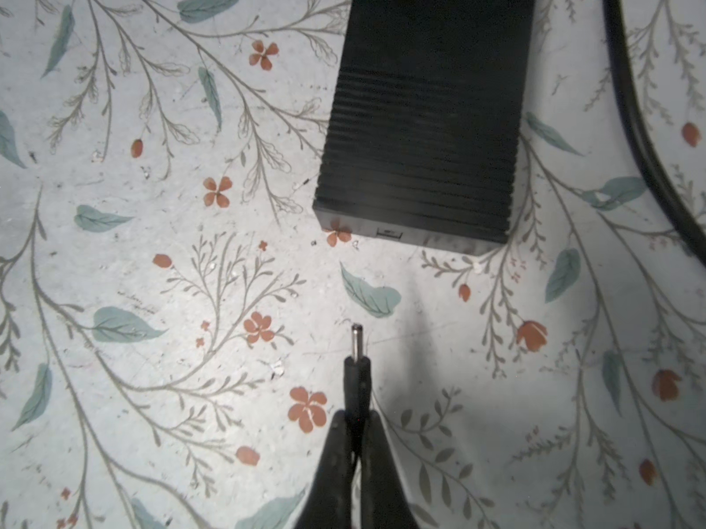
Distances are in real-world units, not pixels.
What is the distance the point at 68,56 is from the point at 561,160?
8.97 inches

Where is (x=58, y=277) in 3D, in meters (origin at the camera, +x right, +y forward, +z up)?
(-0.127, 0.131, -0.005)

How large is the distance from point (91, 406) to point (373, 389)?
117 mm

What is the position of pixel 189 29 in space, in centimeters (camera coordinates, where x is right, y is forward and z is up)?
(-7.6, 13.7, 10.3)

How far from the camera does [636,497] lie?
0.112 metres

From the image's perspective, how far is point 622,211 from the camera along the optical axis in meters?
0.121

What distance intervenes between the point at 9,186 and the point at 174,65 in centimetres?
9.0

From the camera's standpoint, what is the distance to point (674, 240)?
119 millimetres

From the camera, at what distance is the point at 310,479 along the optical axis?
0.119 metres

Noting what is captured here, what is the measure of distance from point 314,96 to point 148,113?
7.6cm

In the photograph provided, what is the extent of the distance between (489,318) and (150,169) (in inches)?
6.21

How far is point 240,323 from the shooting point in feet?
0.411

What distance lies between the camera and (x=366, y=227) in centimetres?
10.9

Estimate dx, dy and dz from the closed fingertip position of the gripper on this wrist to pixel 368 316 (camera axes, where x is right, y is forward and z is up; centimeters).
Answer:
(0.6, 2.7, 2.8)

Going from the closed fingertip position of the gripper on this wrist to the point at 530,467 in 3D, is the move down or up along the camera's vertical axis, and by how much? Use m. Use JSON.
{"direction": "down", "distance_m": 0.025}

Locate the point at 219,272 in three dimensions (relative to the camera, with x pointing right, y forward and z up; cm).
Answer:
(-5.6, 12.8, -0.3)

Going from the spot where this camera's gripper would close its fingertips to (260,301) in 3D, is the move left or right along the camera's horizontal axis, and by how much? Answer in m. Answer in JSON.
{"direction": "left", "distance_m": 0.039}

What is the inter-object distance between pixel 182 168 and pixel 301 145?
0.174 ft

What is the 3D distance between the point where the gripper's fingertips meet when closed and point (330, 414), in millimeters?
28

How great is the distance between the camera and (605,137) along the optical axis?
4.86 inches

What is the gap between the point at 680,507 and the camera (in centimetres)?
11.1

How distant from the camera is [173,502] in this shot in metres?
0.121
